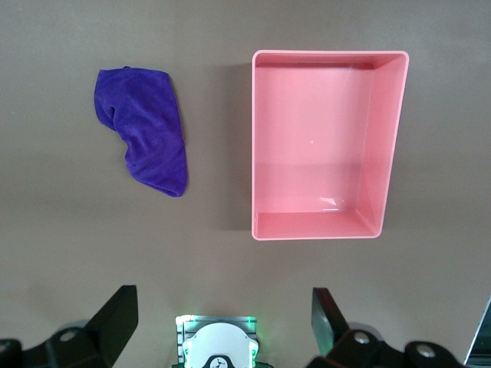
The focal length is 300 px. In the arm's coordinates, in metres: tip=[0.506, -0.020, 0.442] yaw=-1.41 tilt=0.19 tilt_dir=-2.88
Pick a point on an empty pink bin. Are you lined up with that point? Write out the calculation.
Empty pink bin: at (330, 56)
Spot straight below the gripper: (235, 148)
Error right in the image ≈ 0.158 m
Error up in the image ≈ 0.160 m
Image right, in the arm's axes = (cos(yaw), sin(yaw)) = (cos(-1.41), sin(-1.41)) = (0.160, -0.987)
Image up, in the arm's axes = (-sin(yaw), cos(yaw)) = (0.987, 0.160)
Move = error right × image right + error up × image up = 0.158 × (0.160, -0.987) + 0.160 × (0.987, 0.160) = (0.183, -0.130) m
Goal = tip + move = (0.506, -0.020) + (0.183, -0.130) = (0.689, -0.150) m
Length of the move = √(0.183² + (-0.130)²) = 0.224 m
Lined up (within 0.02 m)? 0.224 ≥ 0.02, so no
